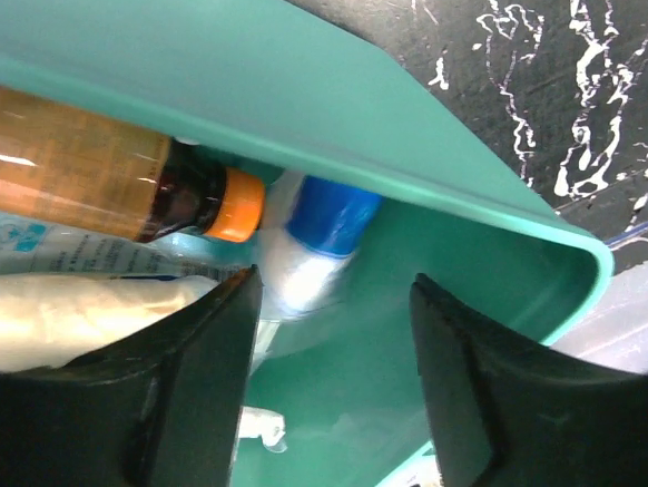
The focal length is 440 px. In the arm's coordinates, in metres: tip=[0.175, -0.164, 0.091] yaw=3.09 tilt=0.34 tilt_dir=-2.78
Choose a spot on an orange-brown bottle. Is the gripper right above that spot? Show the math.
Orange-brown bottle: pixel (72, 166)
Spot straight below the gripper: (320, 246)
Gap right in the picture ≈ -0.070 m
Gap up in the picture ≈ 0.040 m
Picture right, in the arm's axes = (cos(yaw), sin(yaw)) = (cos(3.09), sin(3.09)) = (-0.999, 0.052)
Picture up, in the arm's axes = (-sin(yaw), cos(yaw)) = (-0.052, -0.999)
Move = gap right × picture right + gap up × picture up = -0.070 × (-0.999, 0.052) + 0.040 × (-0.052, -0.999) = (0.068, -0.044) m
Goal = tip + move = (0.175, -0.164) + (0.068, -0.044) = (0.243, -0.208) m
Distance to move = √(0.068² + (-0.044)²) = 0.081 m
Lined up (within 0.02 m)? 0.081 ≥ 0.02, so no
